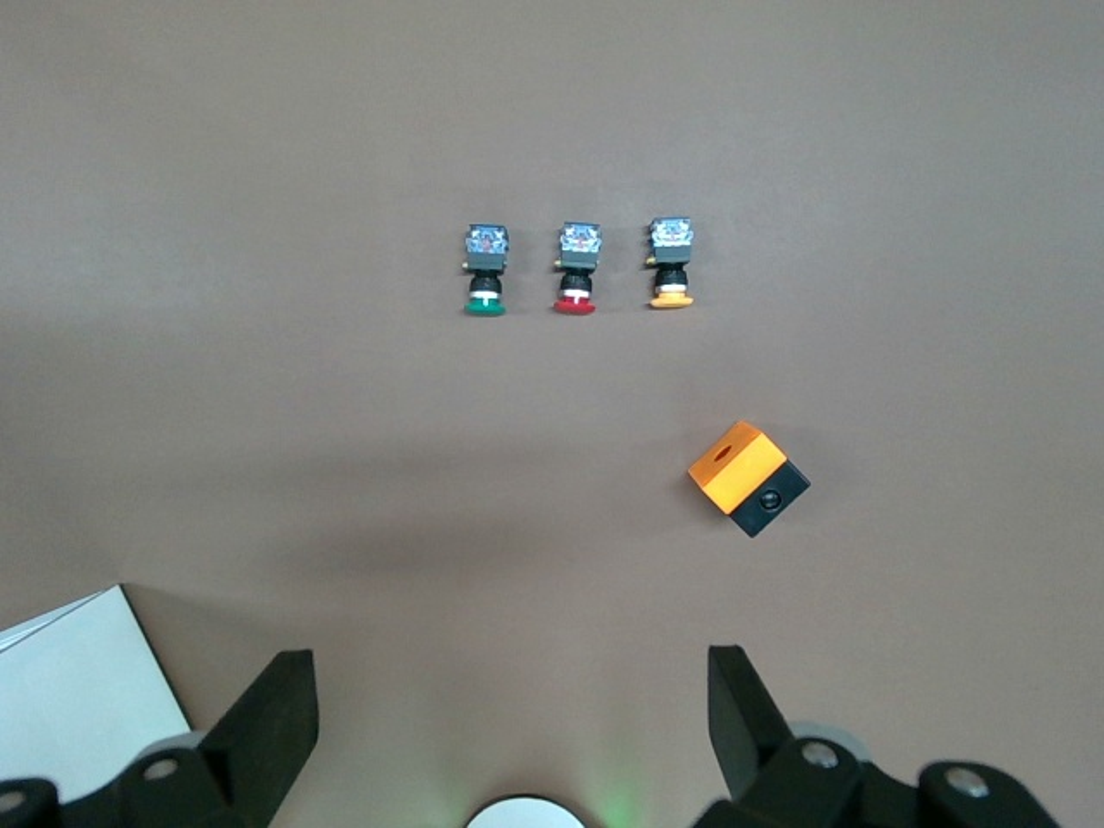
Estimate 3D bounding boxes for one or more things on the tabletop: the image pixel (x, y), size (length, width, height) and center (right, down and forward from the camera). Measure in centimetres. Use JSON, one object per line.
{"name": "orange and black block", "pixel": [746, 475], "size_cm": [7.3, 7.2, 8.2], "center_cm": [17.4, 5.4, 61.3]}
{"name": "small toy figure", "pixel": [487, 245], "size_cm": [7.7, 3.7, 3.1], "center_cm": [-5.9, -13.2, 61.7]}
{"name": "small toy figure", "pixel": [670, 237], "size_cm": [8.1, 3.8, 2.9], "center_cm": [10.7, -13.8, 61.4]}
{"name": "small toy figure", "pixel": [580, 242], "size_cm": [7.9, 3.6, 2.8], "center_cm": [2.4, -13.2, 61.7]}

